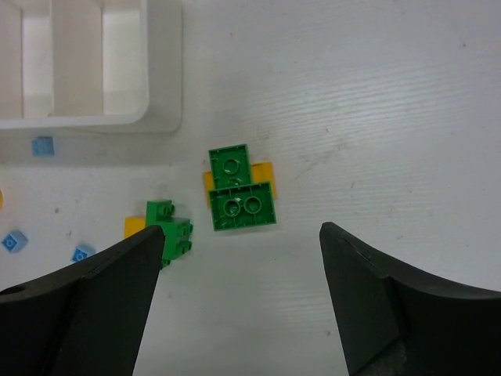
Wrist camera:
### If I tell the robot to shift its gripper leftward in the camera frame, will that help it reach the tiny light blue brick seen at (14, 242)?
Yes

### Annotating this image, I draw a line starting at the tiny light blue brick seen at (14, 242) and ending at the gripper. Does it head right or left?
Right

